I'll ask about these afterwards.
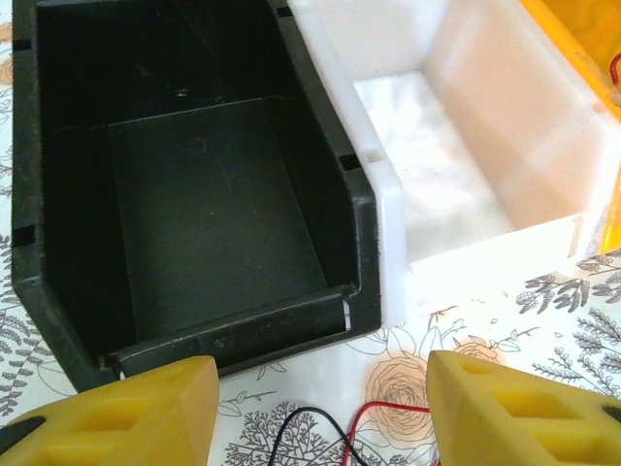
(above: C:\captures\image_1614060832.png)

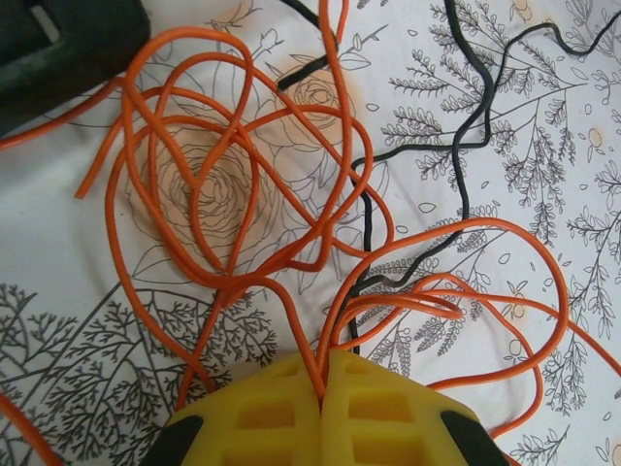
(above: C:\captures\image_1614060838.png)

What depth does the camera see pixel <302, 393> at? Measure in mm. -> about 72 millimetres
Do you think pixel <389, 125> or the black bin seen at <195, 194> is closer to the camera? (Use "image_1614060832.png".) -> the black bin seen at <195, 194>
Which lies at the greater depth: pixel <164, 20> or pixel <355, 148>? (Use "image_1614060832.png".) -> pixel <164, 20>
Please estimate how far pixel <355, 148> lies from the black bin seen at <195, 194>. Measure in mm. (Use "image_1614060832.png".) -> about 112 millimetres
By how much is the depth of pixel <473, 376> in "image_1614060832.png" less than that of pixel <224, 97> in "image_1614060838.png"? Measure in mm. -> 26 millimetres
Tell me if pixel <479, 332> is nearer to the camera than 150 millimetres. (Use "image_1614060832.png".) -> no
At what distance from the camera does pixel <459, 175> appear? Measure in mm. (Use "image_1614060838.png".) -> about 131 millimetres
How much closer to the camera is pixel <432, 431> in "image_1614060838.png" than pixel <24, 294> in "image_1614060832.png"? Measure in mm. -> 51 millimetres
